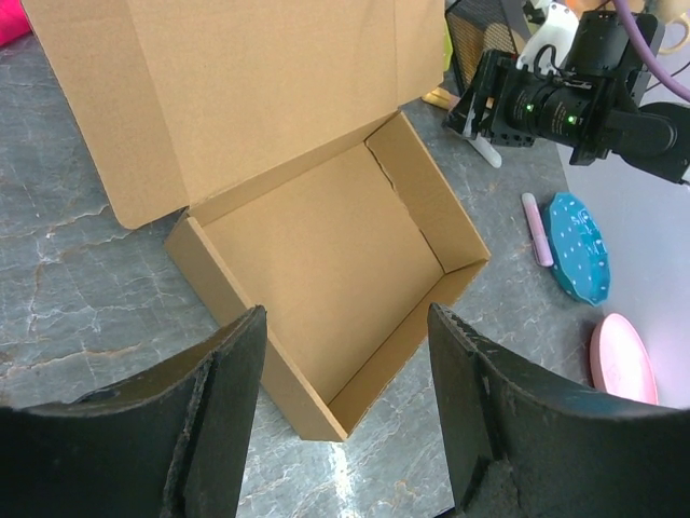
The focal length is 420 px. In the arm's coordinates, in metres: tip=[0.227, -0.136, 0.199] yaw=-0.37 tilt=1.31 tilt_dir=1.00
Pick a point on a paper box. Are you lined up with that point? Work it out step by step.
Paper box: at (245, 112)
Where the gripper would land if lowered straight down: (182, 366)
Gap right in the picture: about -0.007 m (measured parallel to the ground, though from here the point appears right of the landing spot)
Gap up in the picture: about 0.154 m
Picture right, in the arm's axes = (cos(yaw), sin(yaw)) = (cos(-0.37), sin(-0.37)) = (0.932, -0.362)
Picture up, in the arm's axes = (-sin(yaw), cos(yaw)) = (0.362, 0.932)
Move = gap right * picture right + gap up * picture up = -0.007 * (0.932, -0.362) + 0.154 * (0.362, 0.932) = (0.049, 0.146) m
New position = tip + move = (0.227, -0.136) + (0.049, 0.146) = (0.276, 0.010) m
Distance to move = sqrt(0.049^2 + 0.146^2) = 0.154 m
Lined up (within 0.02 m)? 0.154 >= 0.02, so no
